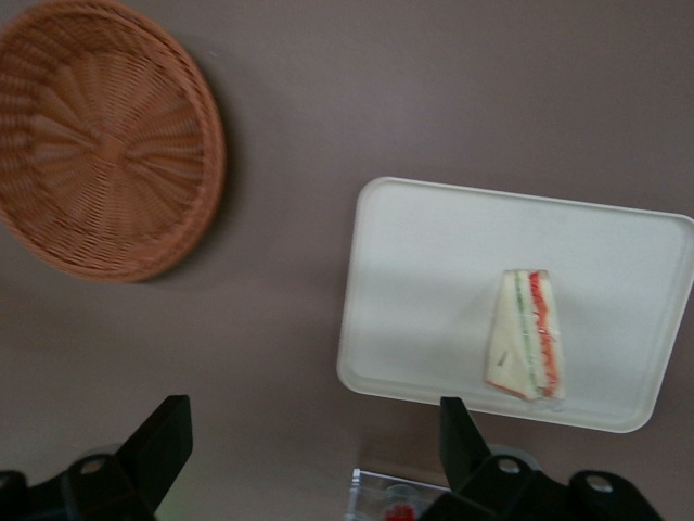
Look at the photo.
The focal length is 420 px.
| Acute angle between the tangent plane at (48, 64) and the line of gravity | 39 degrees |
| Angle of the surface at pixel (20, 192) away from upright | 37 degrees |
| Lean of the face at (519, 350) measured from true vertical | 30 degrees |
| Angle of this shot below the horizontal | 77 degrees |
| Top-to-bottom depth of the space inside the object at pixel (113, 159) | 4.8 cm |
